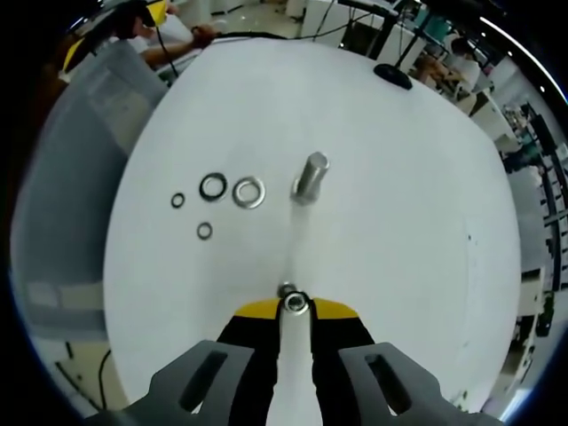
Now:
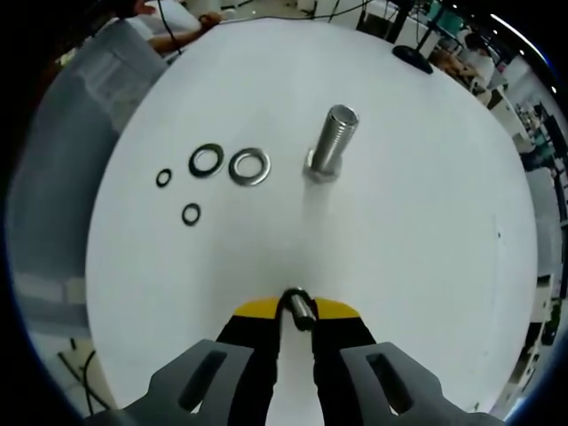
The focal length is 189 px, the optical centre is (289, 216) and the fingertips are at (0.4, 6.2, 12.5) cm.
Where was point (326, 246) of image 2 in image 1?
[310, 254]
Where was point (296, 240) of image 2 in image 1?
[287, 251]
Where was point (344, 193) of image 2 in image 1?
[329, 208]
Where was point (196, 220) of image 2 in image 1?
[209, 236]
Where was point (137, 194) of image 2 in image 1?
[153, 214]
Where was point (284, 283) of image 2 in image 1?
[282, 286]
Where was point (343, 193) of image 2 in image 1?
[328, 209]
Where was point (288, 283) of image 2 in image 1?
[287, 285]
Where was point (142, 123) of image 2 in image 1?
[149, 148]
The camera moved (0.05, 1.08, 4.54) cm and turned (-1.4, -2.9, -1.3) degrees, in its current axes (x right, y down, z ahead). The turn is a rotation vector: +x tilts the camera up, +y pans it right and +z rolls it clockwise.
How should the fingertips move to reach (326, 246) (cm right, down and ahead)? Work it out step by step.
Match in image 1: (310, 254)
Lens distortion: small
Without the rotation = (310, 254) rotated by (1.4, 2.9, 1.3) degrees = (319, 250)
Parallax in x = 319 - 326 = -7 px, too small to triangulate
Depth ≈ 13.9 cm
Right of the camera = (x - centre x) × depth / focal length = (326 - 289) × 13.9 / 189 = 2.7 cm
Down from the camera = (y - centre y) × depth / focal length = (246 - 216) × 13.9 / 189 = 2.2 cm
Offset = (right, down, depth) - fingertips = (2.7, 2.2, 13.9) - (0.4, 6.2, 12.5) = (2.3, -4.0, 1.4) cm
Would closing now pinch that exact spot? no
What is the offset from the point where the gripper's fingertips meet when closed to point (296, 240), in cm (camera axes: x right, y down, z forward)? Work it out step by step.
Match in image 1: (287, 251)
Lens distortion: small
Without the rotation = (287, 251) rotated by (1.4, 2.9, 1.3) degrees = (296, 246)
Parallax in y = 246 - 240 = 6 px, too small to triangulate
Depth ≈ 13.9 cm
Right of the camera = (x - centre x) × depth / focal length = (296 - 289) × 13.9 / 189 = 0.5 cm
Down from the camera = (y - centre y) × depth / focal length = (240 - 216) × 13.9 / 189 = 1.8 cm
Offset = (right, down, depth) - fingertips = (0.5, 1.8, 13.9) - (0.4, 6.2, 12.5) = (0.1, -4.4, 1.4) cm
Would closing now pinch that exact spot? no
